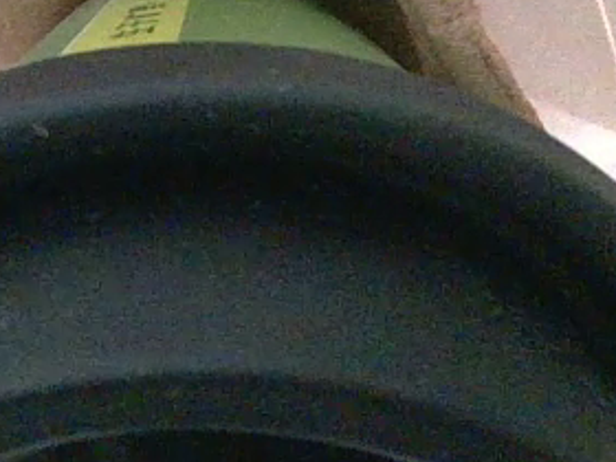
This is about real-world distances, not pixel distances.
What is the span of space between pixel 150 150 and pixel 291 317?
1.7 cm

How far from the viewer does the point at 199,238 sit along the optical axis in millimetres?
57

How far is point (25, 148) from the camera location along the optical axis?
0.191 ft

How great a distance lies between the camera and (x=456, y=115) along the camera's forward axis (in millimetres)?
62

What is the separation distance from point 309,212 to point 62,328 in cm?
1.9

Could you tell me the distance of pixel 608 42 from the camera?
0.192m

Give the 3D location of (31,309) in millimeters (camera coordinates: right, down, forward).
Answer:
(-17, 5, 54)

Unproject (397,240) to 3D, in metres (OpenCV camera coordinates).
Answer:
(0.006, 0.001, 0.063)

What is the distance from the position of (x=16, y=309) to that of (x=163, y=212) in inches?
0.47

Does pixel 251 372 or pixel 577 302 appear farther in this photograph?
pixel 577 302

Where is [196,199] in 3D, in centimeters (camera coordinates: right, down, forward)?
(-0.8, -0.2, 6.0)

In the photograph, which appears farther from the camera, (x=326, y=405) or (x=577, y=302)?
(x=577, y=302)

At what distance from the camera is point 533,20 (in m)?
0.188

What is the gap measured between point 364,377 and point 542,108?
158 millimetres

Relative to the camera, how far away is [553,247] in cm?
6.9

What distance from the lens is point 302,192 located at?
0.063 m

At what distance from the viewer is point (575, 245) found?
2.66 inches

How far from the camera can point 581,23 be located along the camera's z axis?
0.189 m
